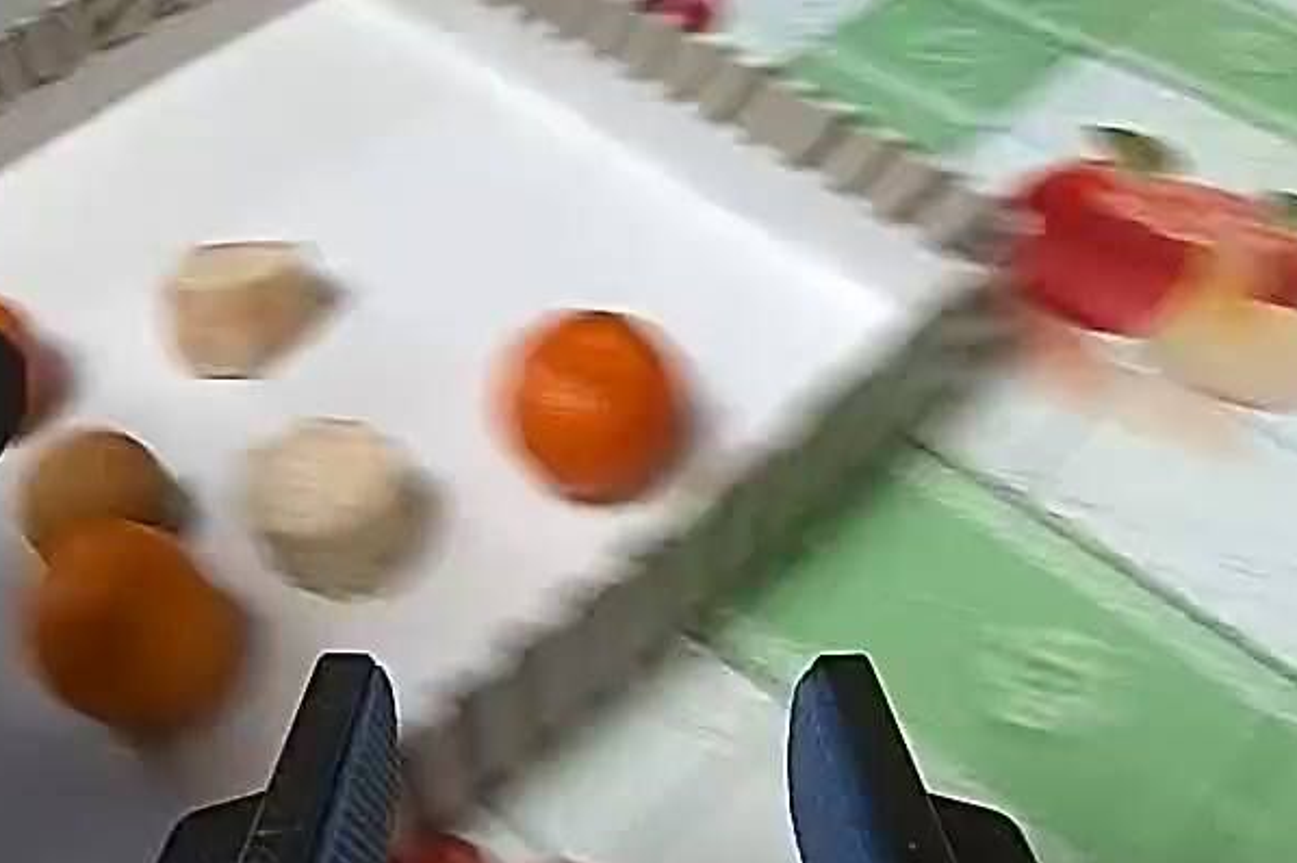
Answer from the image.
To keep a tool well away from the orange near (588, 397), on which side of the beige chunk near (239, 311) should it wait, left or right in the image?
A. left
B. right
A
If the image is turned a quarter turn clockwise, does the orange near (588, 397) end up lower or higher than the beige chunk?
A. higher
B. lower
B
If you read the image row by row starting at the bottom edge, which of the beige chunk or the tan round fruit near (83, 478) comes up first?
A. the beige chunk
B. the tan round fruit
B
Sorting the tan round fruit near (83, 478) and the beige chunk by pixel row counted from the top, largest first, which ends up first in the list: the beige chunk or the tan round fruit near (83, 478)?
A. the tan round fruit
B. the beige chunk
A
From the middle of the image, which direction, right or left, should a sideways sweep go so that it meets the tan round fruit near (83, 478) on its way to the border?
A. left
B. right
A
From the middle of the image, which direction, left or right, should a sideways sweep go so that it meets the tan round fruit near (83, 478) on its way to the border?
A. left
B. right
A
